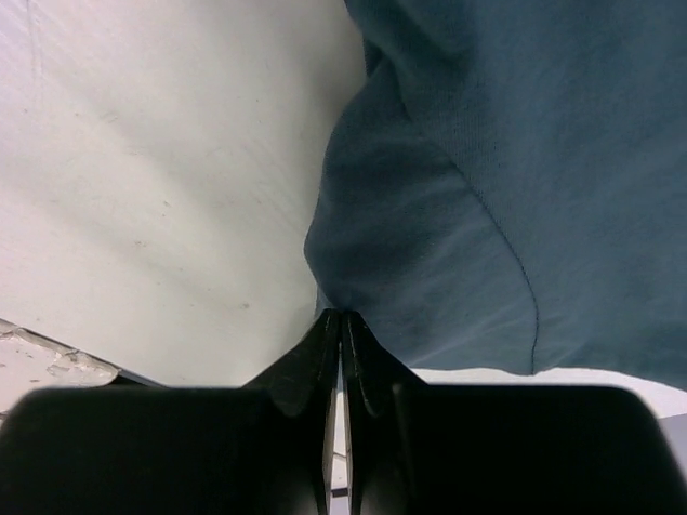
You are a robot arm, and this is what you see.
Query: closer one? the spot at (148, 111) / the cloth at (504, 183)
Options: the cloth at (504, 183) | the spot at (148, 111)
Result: the spot at (148, 111)
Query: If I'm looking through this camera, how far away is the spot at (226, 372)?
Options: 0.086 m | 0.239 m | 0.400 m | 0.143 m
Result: 0.239 m
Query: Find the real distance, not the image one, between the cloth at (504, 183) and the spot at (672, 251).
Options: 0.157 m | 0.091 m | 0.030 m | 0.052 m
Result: 0.091 m
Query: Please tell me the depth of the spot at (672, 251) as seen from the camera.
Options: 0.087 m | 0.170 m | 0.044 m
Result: 0.170 m
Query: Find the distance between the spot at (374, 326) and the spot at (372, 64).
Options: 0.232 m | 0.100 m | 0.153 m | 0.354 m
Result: 0.100 m
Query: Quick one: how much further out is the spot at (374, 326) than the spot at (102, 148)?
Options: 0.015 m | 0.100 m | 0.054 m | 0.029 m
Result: 0.054 m
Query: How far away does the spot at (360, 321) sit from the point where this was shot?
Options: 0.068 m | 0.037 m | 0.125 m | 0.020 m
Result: 0.125 m
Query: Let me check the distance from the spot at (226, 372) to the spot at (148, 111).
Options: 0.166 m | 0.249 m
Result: 0.166 m
